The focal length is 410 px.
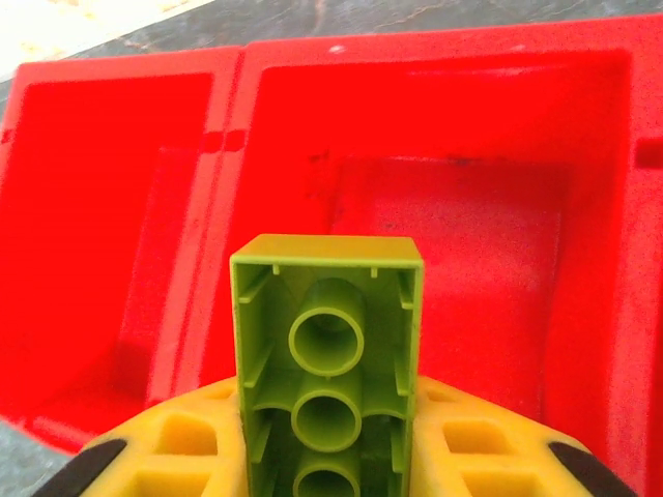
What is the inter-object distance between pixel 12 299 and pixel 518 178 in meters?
0.233

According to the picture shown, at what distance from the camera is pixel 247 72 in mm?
134

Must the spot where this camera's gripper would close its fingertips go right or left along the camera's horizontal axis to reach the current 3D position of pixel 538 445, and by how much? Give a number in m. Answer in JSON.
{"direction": "right", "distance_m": 0.031}

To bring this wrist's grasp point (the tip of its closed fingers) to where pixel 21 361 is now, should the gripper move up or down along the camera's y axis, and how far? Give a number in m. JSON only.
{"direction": "down", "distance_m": 0.020}

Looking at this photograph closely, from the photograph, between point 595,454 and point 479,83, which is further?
point 479,83

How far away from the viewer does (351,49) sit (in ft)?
0.398

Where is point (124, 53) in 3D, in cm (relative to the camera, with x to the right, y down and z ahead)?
(-14.4, -13.1, 27.4)

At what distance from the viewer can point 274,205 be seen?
0.150 meters

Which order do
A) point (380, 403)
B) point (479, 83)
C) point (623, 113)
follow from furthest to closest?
point (479, 83)
point (623, 113)
point (380, 403)

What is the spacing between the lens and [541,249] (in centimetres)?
16.4

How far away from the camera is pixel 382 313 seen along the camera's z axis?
0.252ft

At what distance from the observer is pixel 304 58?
12.7cm

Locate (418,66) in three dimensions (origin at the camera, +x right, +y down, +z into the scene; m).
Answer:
(0.024, -0.052, 0.117)

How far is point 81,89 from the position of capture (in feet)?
0.562

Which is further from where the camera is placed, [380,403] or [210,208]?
[210,208]

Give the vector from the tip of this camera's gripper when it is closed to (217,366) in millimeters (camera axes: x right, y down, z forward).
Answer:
(-38, 3, 34)

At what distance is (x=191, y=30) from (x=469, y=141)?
19.8cm

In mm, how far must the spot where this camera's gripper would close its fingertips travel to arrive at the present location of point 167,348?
64

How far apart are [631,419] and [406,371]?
0.054 meters

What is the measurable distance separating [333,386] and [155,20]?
29.4 centimetres

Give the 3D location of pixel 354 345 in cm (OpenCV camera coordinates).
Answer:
(0.3, 1.8, 7.1)

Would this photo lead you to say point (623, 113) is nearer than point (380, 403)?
No

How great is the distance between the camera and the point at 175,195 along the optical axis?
0.236 m

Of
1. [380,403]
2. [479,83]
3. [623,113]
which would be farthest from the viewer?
[479,83]

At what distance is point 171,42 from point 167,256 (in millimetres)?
141

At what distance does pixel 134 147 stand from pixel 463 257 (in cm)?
18.5

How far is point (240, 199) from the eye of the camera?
131mm
